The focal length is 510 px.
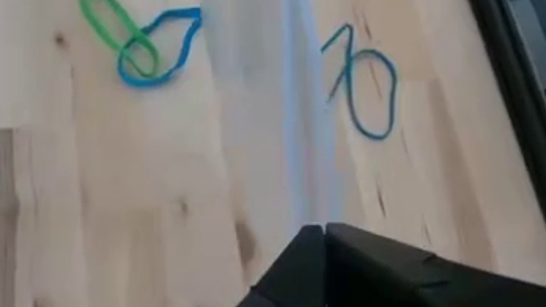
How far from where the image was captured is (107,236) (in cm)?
28.9

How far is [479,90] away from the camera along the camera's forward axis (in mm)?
395

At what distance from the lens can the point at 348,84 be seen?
36.5cm

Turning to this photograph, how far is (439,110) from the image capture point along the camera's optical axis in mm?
378

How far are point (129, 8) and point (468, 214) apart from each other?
10.69 inches

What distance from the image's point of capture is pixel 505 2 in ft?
1.34

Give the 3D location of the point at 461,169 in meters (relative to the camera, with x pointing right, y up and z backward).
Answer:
(0.136, -0.011, -0.365)

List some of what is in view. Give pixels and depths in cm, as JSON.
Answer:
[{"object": "pale strip", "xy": [298, 106], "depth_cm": 35.0}]

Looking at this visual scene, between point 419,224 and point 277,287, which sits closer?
point 277,287

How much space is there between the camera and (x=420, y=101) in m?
0.38

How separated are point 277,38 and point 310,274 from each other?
0.990ft

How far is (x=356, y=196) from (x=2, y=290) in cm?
21.4

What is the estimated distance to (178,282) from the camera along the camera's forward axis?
0.29m

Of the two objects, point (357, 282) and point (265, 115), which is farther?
point (265, 115)

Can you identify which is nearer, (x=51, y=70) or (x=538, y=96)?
(x=51, y=70)

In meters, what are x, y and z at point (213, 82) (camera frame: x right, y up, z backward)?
(-0.040, 0.047, -0.340)

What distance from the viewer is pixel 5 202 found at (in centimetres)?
28.2

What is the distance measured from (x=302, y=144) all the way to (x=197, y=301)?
0.399 ft
